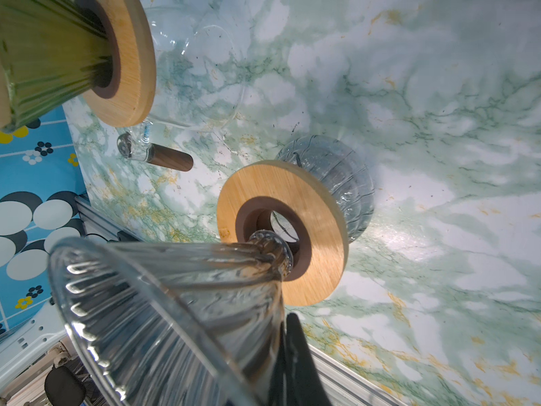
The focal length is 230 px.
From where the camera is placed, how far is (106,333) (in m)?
0.10

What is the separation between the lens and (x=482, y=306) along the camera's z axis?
0.20 m

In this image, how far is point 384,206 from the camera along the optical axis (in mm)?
213

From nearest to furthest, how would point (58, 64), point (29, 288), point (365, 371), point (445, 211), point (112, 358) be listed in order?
1. point (112, 358)
2. point (58, 64)
3. point (445, 211)
4. point (365, 371)
5. point (29, 288)

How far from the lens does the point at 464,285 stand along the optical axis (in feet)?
0.66

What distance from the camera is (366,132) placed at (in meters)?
0.20

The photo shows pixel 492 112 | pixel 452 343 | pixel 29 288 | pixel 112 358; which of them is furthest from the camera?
pixel 29 288

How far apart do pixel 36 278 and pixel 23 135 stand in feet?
1.17

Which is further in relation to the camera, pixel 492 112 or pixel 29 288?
pixel 29 288

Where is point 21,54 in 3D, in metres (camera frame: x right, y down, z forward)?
(-0.117, -0.065, 0.107)

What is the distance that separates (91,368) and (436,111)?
255 millimetres

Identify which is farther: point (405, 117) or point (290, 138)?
point (290, 138)

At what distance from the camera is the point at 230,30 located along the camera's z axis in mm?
233

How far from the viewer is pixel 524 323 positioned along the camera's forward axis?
0.19 metres

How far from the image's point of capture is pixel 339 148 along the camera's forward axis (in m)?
0.21

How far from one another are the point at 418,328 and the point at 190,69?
37.8 cm

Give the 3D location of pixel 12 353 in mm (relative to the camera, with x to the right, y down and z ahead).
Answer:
(-400, 217, 367)

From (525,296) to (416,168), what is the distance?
12.9 cm

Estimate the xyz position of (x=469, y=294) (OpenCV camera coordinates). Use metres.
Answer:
(0.179, 0.077, 0.201)

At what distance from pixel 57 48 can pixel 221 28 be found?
0.16 meters

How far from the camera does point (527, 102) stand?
14.3 centimetres

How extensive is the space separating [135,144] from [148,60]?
85 millimetres
